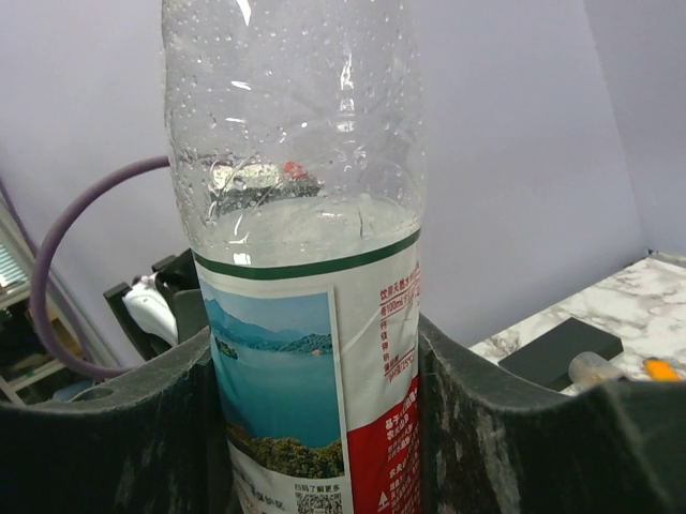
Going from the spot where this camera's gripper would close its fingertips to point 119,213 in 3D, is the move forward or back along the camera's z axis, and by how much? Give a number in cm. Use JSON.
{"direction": "forward", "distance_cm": 53.5}

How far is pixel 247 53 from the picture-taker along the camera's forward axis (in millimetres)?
77

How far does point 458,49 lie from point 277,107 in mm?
753

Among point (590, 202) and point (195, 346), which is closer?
point (195, 346)

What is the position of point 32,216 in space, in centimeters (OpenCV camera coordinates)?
(-50.7, -7.0, 67.1)

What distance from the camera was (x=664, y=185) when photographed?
0.769 metres

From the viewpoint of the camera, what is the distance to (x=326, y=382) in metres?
0.083

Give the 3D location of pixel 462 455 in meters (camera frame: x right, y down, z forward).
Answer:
(0.021, 0.036, 0.076)

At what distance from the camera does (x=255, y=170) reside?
78 millimetres

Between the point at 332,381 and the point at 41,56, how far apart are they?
0.770m

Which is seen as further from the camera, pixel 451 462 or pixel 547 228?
pixel 547 228

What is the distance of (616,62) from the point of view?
742 mm

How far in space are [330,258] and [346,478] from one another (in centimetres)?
4.8

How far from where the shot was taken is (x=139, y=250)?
0.702 meters

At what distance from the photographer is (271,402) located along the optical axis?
8.5cm

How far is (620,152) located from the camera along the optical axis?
81.9cm

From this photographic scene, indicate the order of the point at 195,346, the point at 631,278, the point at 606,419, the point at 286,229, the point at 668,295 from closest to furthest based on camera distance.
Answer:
1. the point at 606,419
2. the point at 286,229
3. the point at 195,346
4. the point at 668,295
5. the point at 631,278

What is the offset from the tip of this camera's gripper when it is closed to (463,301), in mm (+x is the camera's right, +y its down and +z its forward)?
(240, 63, 690)

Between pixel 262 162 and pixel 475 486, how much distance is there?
6.8 cm

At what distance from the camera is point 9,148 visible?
640mm

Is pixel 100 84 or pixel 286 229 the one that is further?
pixel 100 84

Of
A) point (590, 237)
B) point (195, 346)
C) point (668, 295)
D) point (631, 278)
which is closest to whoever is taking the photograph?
point (195, 346)

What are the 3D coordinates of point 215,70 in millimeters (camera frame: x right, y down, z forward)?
(-25, -36, 79)

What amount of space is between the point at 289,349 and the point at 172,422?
25mm

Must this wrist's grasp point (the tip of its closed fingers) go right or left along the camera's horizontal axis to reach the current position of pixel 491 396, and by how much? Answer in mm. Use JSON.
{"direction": "right", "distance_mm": 30}

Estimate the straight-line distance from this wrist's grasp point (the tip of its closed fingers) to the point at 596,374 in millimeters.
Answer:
555

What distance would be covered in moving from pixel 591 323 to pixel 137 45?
87.0 cm
